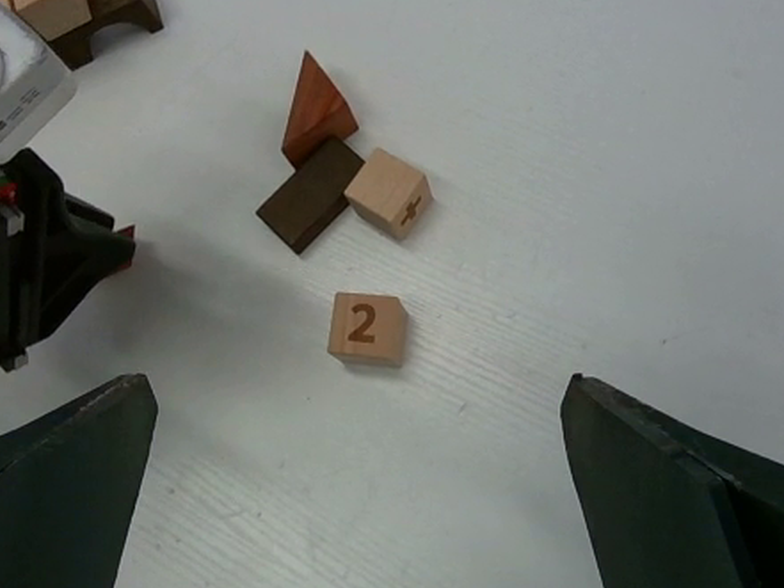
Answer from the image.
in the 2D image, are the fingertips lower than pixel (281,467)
No.
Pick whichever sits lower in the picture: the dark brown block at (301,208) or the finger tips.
The finger tips.
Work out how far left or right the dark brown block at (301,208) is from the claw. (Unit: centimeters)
Left: 2.8 cm.
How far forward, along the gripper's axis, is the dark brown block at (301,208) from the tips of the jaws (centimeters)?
18.9 cm.
